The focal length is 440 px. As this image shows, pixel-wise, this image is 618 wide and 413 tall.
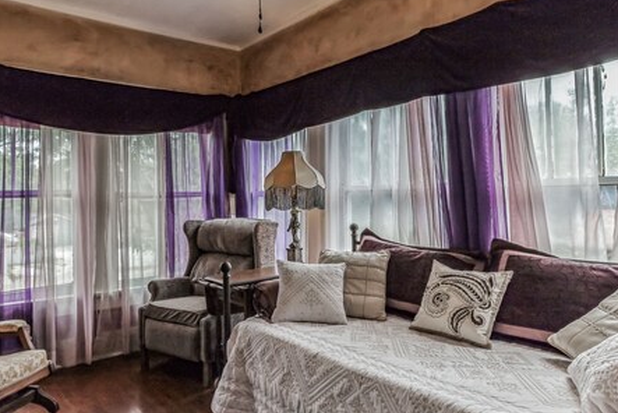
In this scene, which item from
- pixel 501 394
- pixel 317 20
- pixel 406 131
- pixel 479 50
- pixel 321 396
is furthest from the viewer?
pixel 317 20

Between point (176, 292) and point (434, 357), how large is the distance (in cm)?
225

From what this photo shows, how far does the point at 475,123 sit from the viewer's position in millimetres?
2646

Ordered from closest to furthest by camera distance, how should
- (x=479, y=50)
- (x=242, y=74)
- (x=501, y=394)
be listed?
1. (x=501, y=394)
2. (x=479, y=50)
3. (x=242, y=74)

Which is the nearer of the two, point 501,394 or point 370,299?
point 501,394

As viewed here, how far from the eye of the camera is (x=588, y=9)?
2179mm

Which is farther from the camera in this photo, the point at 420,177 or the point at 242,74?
the point at 242,74

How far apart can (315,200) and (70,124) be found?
78.1 inches

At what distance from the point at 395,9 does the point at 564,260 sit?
1.86m

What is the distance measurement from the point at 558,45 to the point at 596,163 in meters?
0.60

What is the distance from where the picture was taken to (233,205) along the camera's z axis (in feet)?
14.1

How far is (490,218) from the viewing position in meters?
2.62

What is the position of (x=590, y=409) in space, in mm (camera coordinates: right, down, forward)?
(835, 607, 1437)

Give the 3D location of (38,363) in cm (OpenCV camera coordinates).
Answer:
(-157, 91, 244)

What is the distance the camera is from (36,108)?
3.10 m

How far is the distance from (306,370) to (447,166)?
4.92 ft

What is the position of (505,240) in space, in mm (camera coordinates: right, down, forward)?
(1053, 183, 2535)

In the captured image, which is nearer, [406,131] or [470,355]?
[470,355]

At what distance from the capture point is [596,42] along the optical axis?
2163 mm

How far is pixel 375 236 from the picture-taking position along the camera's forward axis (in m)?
3.09

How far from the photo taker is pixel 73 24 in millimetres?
3331

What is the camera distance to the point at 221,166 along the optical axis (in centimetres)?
418

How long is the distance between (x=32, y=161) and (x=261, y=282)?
1983 millimetres
